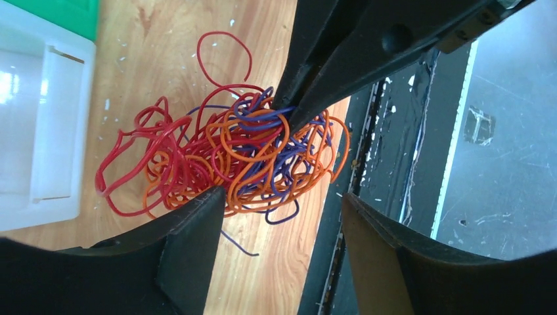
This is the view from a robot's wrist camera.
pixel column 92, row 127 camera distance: 21.6 centimeters
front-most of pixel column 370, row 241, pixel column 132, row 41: pixel column 370, row 241
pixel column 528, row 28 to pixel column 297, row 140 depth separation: 26.6 centimeters
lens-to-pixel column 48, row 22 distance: 16.3 centimeters
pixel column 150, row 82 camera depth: 23.0 centimeters
